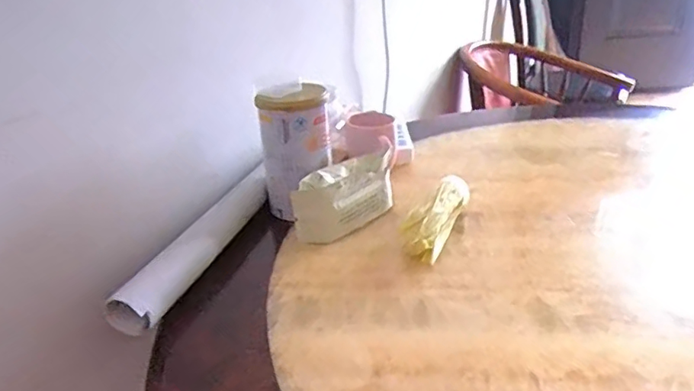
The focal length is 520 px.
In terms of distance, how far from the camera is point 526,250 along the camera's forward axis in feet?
2.194

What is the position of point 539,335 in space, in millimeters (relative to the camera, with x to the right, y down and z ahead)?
(191, 139, 521)

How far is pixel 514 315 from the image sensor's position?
550 millimetres

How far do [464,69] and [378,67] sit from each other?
0.756 metres

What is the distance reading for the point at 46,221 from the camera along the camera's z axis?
0.734 meters

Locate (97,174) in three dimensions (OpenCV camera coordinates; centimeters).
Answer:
(-35.4, -3.0, 74.7)

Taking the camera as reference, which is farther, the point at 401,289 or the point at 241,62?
the point at 241,62

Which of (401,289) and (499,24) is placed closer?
(401,289)

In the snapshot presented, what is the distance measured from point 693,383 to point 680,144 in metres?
0.657

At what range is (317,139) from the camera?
723 mm

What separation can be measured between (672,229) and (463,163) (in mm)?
329

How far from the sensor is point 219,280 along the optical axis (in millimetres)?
671

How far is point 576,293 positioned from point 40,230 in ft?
2.333

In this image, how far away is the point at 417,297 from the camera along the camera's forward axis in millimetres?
587

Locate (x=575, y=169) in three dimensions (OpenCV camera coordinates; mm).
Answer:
(384, -43, 883)

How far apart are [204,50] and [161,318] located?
0.419 metres

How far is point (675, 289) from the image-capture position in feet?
1.917

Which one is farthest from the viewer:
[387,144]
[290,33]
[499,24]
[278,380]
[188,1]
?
[499,24]

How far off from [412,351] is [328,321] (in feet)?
0.320

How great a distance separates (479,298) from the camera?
0.581 m

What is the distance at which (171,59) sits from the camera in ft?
2.341

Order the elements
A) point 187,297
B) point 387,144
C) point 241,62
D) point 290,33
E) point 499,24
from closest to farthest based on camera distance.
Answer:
point 187,297
point 387,144
point 241,62
point 290,33
point 499,24

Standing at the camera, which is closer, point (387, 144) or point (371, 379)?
point (371, 379)
